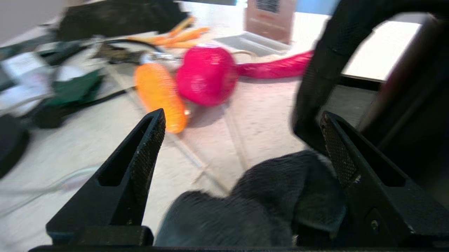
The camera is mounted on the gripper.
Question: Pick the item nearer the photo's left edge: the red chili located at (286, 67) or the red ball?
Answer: the red ball

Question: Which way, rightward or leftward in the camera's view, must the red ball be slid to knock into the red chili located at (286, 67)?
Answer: rightward

